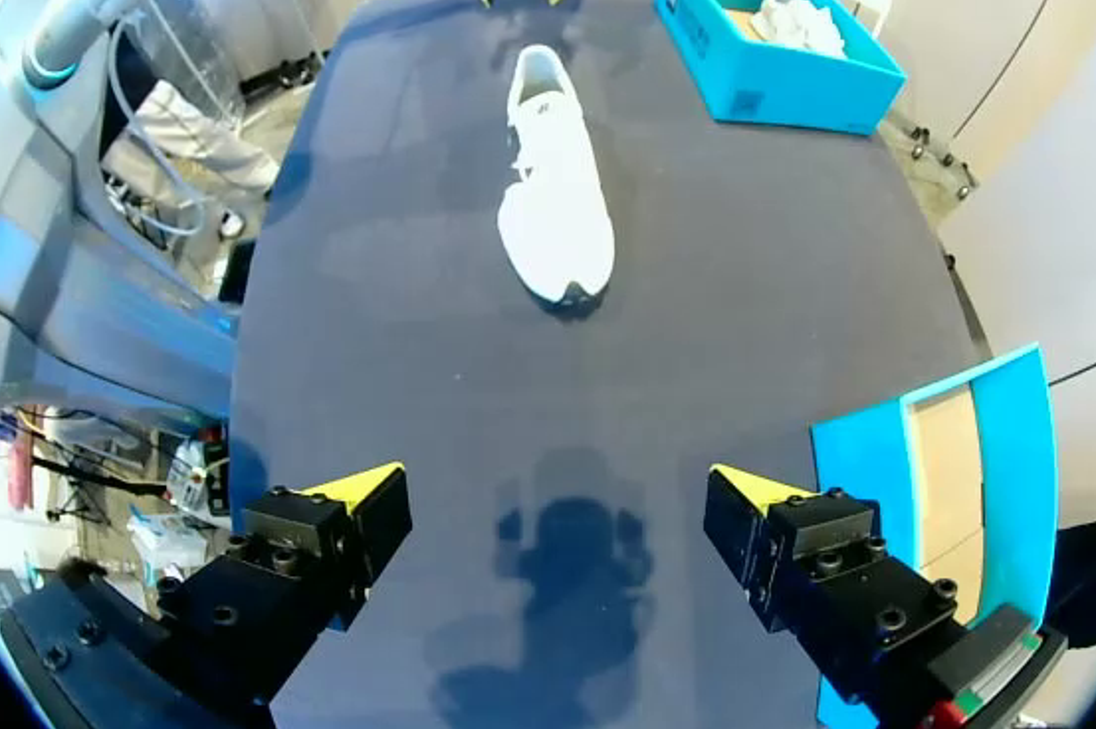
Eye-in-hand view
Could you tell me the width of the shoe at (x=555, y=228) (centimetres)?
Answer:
roughly 8.3 cm
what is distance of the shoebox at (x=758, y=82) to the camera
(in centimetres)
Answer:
Somewhere near 42.5 cm.
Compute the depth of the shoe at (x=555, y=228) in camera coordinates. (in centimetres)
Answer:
Somewhere near 36.1 cm.
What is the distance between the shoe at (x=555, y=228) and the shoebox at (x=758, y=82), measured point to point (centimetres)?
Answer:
34.6 cm or so.
